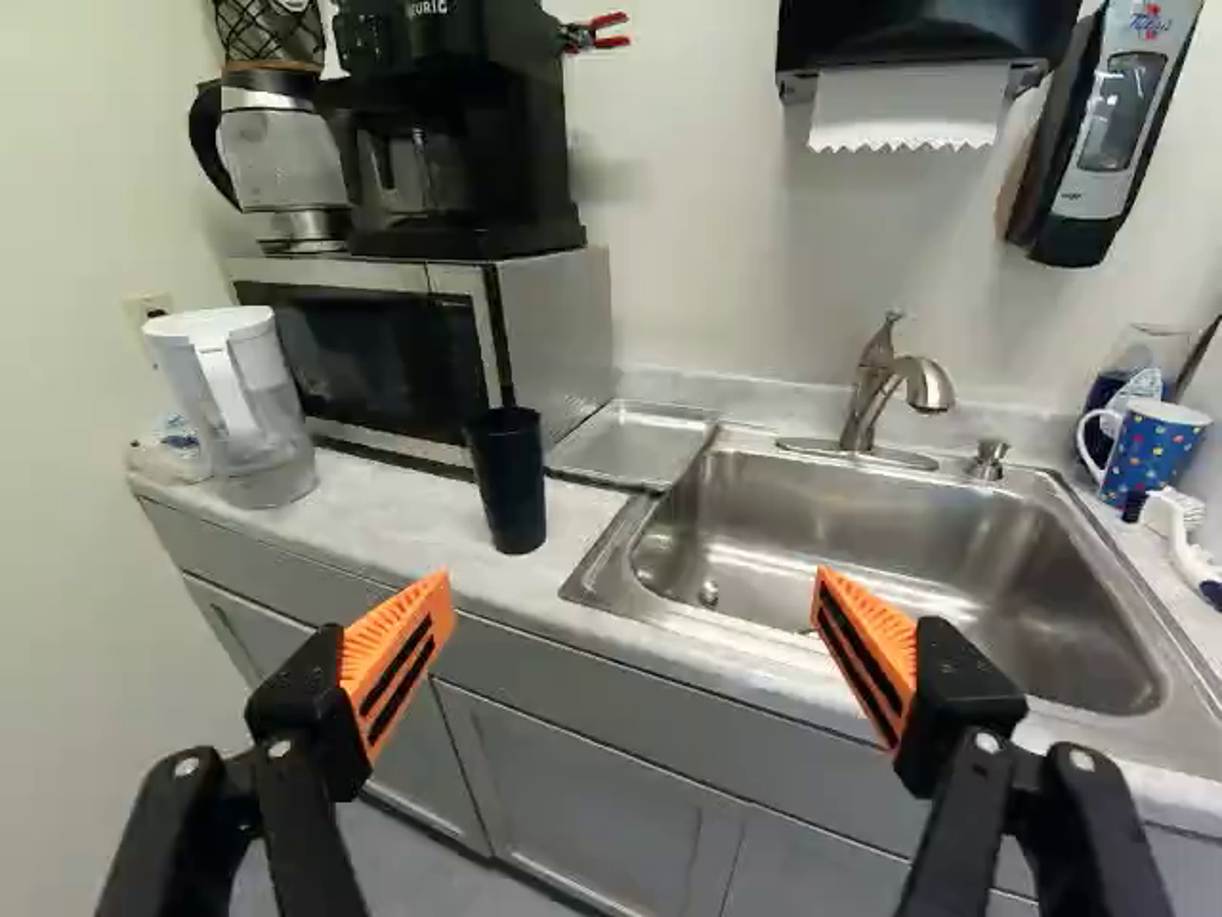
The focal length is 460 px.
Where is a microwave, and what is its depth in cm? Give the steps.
Pixel: (401, 348)
Endpoints: (419, 262), (424, 461)
Size in pixels = sqrt((424 - 419)**2 + (461 - 262)**2) = 199 px
Actual size ~ 29.6 cm
Depth = focal length * actual size / size in pixels = 460 * 29.6 / 199 = 68.4 cm
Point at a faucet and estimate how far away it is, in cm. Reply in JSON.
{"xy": [871, 371], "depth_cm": 72.1}
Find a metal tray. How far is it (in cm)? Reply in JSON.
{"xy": [638, 444], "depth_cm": 84.3}
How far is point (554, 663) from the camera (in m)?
0.523
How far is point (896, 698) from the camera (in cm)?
12.3
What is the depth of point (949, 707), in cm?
10.9
